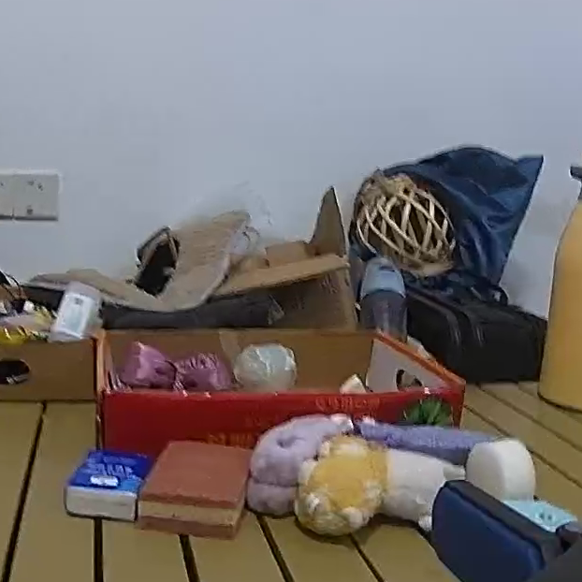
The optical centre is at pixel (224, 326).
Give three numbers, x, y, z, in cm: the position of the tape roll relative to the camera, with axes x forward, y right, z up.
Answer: (46.5, 20.7, -10.9)
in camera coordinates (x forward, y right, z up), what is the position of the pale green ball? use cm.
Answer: (73.5, 5.6, -5.2)
